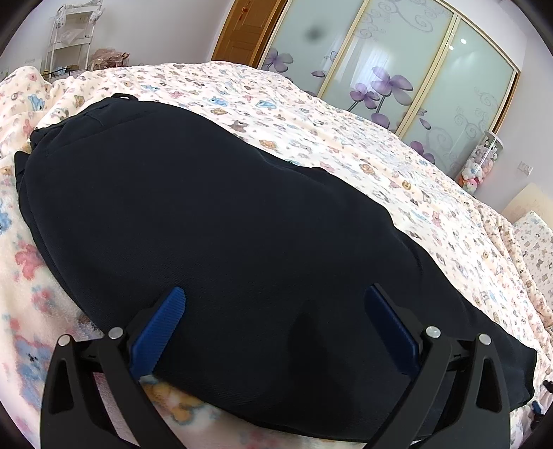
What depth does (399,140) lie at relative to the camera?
990mm

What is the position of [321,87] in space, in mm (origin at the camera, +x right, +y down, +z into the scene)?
(435, -1324, 1752)

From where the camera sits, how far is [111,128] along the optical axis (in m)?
0.156

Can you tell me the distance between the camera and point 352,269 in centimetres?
15.3

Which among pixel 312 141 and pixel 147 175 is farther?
pixel 312 141

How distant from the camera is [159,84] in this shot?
357 millimetres

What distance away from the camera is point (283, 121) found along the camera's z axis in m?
0.428

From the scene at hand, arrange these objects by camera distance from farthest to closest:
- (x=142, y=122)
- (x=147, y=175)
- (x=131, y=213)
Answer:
1. (x=142, y=122)
2. (x=147, y=175)
3. (x=131, y=213)

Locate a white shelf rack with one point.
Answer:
[70,35]

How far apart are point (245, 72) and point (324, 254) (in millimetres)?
858

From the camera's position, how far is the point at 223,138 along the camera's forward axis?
8.01 inches

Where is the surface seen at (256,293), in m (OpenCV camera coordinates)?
(-0.012, 0.040, 0.123)

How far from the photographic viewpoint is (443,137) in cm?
151.1

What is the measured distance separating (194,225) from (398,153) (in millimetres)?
1005

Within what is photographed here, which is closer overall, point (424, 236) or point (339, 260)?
point (339, 260)

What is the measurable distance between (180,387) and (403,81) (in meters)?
2.287

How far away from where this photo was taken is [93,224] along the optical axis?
0.103 metres

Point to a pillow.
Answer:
(538, 250)

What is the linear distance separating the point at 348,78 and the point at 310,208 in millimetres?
2076
